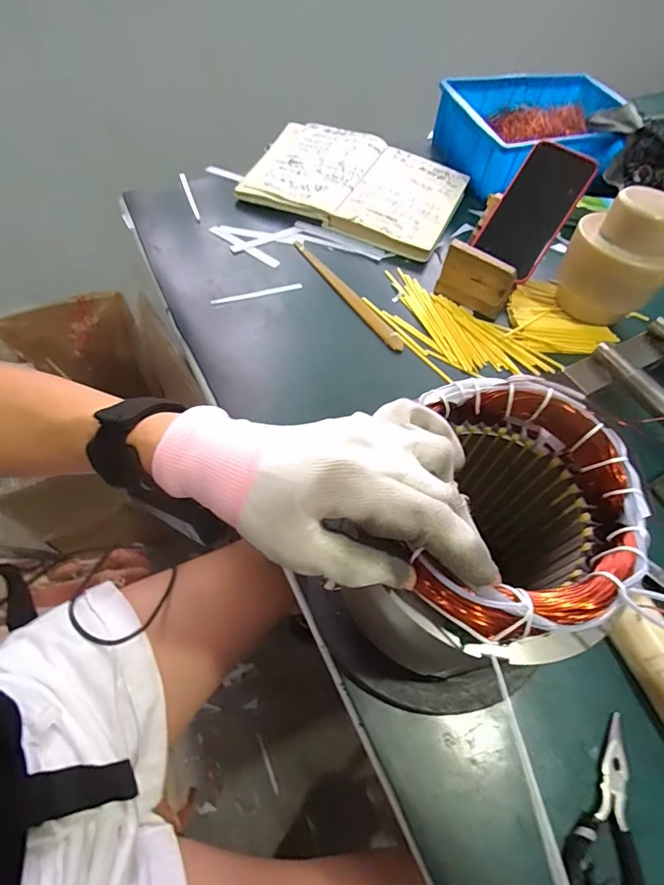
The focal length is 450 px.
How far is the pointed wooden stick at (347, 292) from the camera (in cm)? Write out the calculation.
Edges: (296, 242), (402, 351)
Actual span ≈ 18.2 cm
Span in the image = √((402 - 296)² + (351 - 242)²) = 152 px
Depth = focal length · actual span / span in the image = 450 · 18.2 / 152 = 53.9 cm
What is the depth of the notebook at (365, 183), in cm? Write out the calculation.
Edges: (264, 152), (452, 219)
Actual span ≈ 28.1 cm
Span in the image = √((452 - 264)² + (219 - 152)²) = 200 px
Depth = focal length · actual span / span in the image = 450 · 28.1 / 200 = 63.2 cm
